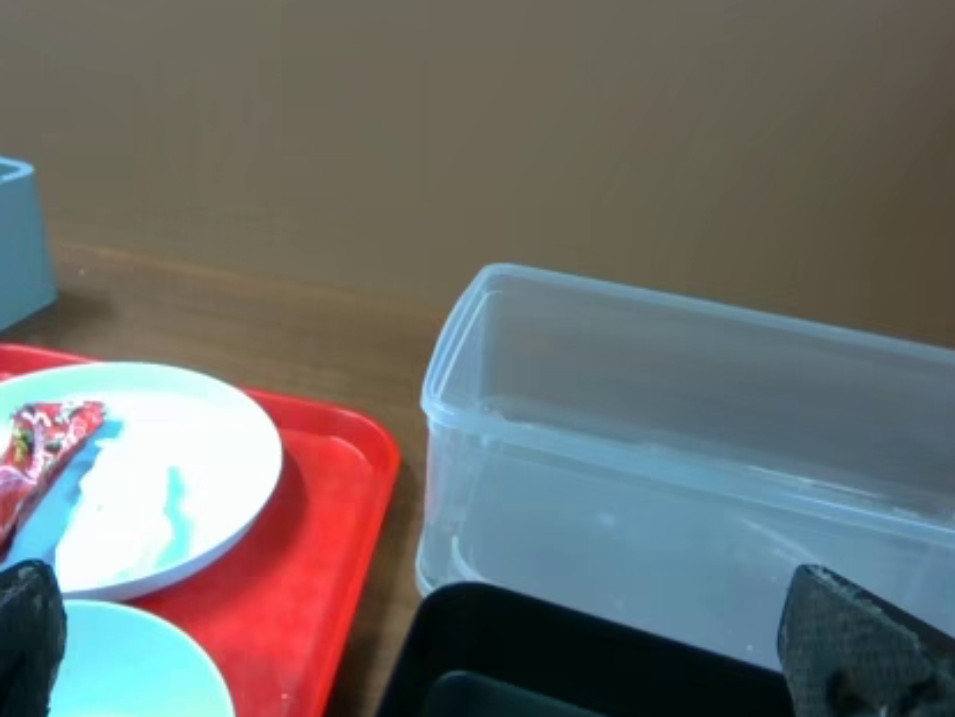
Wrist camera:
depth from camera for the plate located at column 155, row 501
37.0 centimetres
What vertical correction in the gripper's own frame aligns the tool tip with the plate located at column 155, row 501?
16.2 centimetres down
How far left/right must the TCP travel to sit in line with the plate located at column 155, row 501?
13.3 centimetres left
